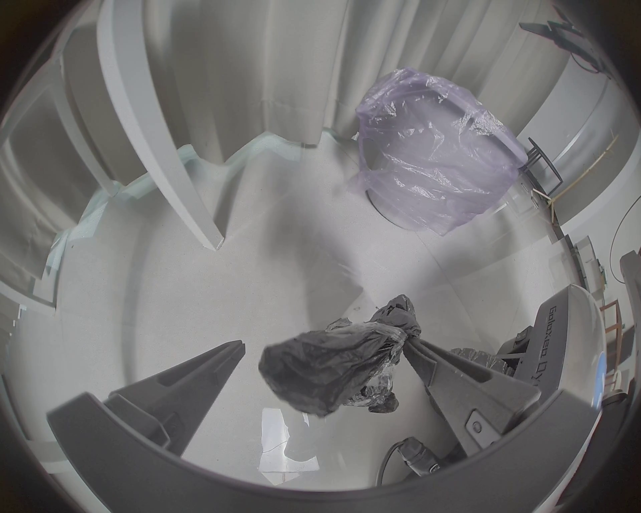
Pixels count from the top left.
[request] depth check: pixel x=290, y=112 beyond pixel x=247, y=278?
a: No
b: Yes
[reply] b
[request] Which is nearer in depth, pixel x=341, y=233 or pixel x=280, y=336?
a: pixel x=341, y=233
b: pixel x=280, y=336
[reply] b
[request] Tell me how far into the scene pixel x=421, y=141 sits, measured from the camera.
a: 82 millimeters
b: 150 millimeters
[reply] b
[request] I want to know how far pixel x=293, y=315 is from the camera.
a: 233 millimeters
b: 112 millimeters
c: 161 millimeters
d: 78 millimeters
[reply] a
